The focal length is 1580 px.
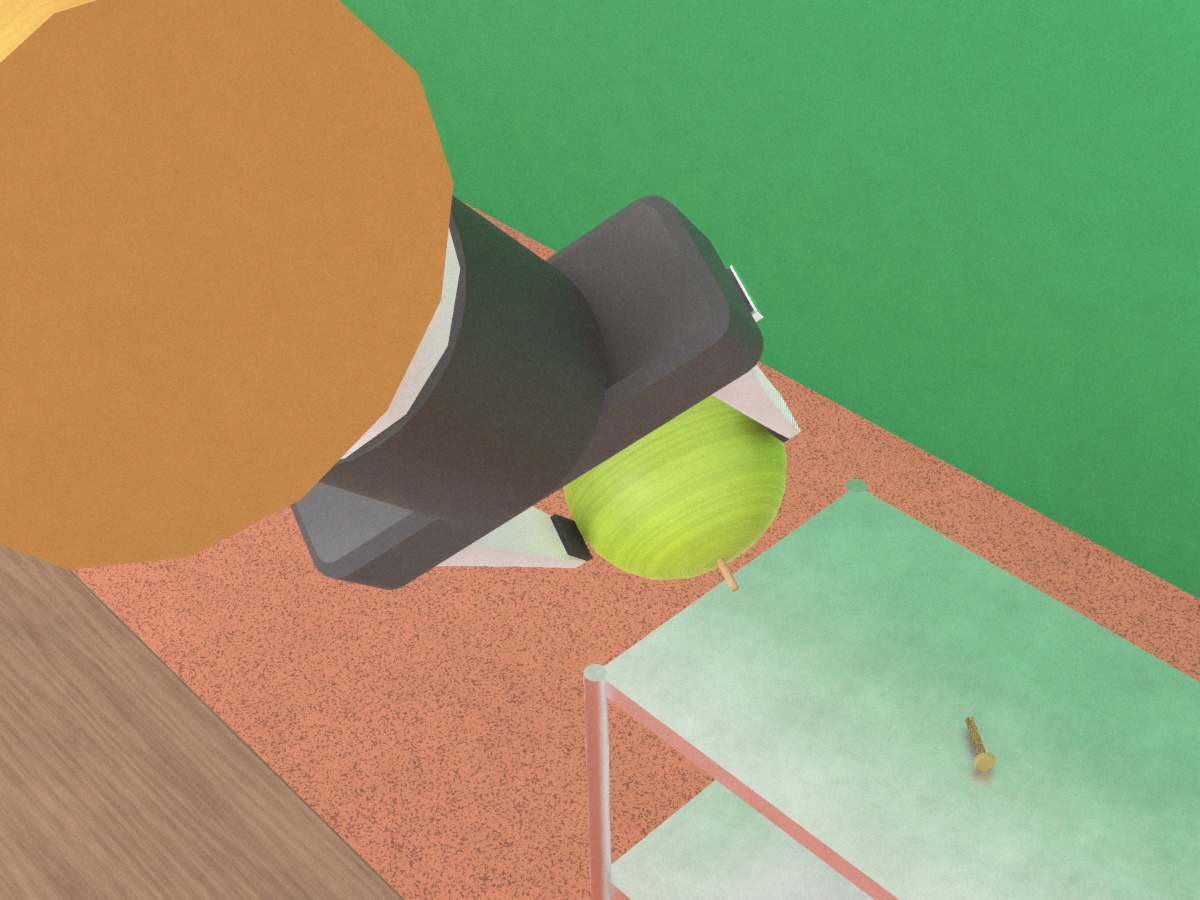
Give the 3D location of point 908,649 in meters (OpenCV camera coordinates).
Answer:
(0.230, 0.149, 1.181)

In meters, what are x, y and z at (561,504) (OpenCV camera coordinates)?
(-0.060, 0.085, 2.459)

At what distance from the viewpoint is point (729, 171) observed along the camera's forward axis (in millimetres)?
2591

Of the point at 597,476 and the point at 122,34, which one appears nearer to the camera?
the point at 122,34

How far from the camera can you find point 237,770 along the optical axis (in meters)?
0.88

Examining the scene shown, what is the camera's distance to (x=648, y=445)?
44.7 cm

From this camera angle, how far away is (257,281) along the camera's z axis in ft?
0.68

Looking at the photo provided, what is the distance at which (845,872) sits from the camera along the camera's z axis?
40.96 inches

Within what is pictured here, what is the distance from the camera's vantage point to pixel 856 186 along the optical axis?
2.40m

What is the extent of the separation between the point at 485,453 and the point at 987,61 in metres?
1.97

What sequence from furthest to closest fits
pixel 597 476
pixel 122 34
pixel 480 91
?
pixel 480 91 > pixel 597 476 > pixel 122 34

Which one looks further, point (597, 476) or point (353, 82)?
point (597, 476)

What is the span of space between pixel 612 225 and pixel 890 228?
210.1 cm

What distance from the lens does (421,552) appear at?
37.3 cm

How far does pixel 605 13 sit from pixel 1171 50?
1.02 metres

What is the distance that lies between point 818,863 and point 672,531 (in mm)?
942

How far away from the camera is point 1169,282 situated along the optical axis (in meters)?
2.07

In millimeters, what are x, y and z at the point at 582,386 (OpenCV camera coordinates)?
(-4, -13, 331)

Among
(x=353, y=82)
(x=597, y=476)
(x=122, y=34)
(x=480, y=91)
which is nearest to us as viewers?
(x=122, y=34)

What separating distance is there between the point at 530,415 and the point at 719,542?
154mm

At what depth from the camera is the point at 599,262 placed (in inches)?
13.85

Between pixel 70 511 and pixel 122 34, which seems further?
pixel 70 511
